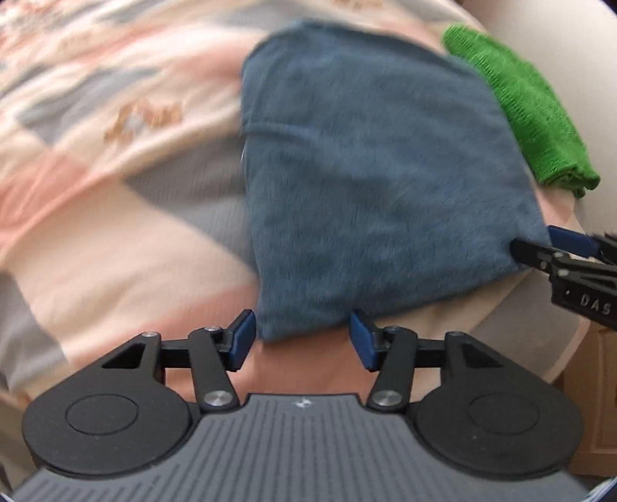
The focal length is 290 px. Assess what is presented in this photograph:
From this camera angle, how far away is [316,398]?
2.39 inches

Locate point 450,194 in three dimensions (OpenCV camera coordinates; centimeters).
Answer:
(9.8, -3.4, 17.0)

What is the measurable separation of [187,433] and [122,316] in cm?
12.3

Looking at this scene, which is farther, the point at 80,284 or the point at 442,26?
the point at 442,26

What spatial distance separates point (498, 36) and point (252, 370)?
2.702ft

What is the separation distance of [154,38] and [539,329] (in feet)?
1.682

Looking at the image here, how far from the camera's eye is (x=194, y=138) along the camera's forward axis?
188 mm

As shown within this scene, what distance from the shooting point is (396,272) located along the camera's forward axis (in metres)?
0.155

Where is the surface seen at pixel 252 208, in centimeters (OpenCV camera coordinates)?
(-3.0, -2.1, 16.3)

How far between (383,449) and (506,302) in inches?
7.69

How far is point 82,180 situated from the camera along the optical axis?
0.167m

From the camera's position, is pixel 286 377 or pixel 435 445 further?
pixel 286 377

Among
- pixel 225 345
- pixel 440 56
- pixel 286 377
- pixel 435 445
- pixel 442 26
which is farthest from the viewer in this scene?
pixel 442 26

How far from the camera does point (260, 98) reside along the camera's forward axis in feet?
0.597

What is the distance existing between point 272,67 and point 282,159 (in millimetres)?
90

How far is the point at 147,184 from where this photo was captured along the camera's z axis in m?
0.172

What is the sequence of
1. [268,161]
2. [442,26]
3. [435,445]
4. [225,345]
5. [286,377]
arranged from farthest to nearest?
[442,26], [268,161], [286,377], [225,345], [435,445]

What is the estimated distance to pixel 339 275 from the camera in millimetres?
153

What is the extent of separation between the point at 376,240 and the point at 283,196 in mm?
59

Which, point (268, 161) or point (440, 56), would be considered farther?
point (440, 56)

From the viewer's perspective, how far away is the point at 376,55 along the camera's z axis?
0.197 m

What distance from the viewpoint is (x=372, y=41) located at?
7.83 inches

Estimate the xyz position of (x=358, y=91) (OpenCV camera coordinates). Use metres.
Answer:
(0.040, -0.112, 0.185)
